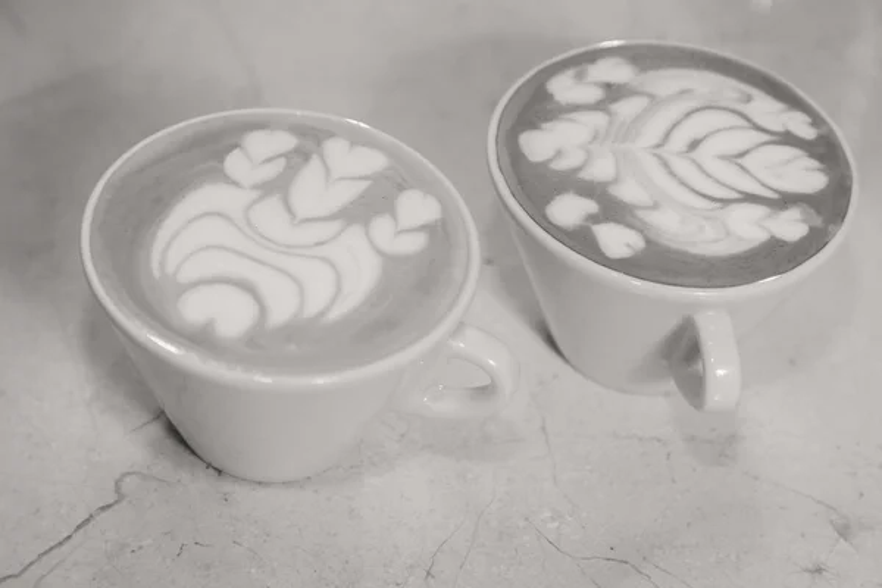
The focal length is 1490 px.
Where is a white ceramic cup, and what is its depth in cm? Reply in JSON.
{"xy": [299, 403], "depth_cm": 38.9}
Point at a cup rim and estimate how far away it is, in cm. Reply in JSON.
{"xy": [256, 372], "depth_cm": 38.0}
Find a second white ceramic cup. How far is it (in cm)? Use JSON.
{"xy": [640, 309], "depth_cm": 44.0}
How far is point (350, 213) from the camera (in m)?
0.43
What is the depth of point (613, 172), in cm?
47.0
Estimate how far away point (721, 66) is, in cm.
52.7
